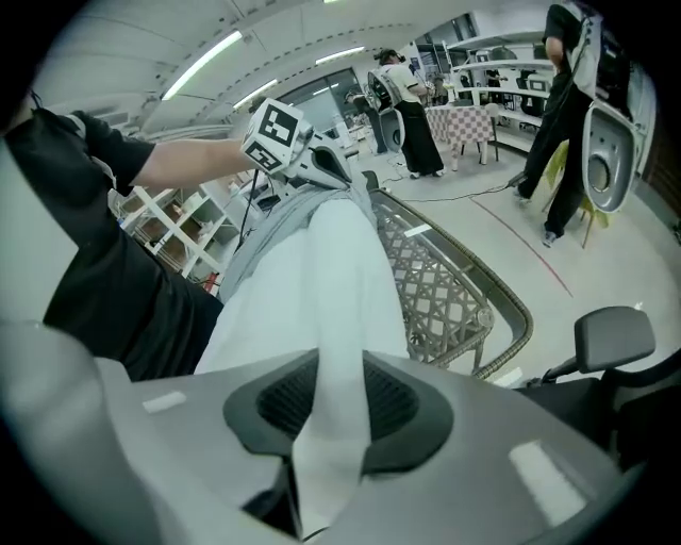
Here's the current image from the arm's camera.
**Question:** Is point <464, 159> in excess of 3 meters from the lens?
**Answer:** No.

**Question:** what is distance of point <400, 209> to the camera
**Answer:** 0.45 meters.

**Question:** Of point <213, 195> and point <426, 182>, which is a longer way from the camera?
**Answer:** Point <213, 195>.

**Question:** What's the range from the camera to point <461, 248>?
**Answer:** 0.29 meters.

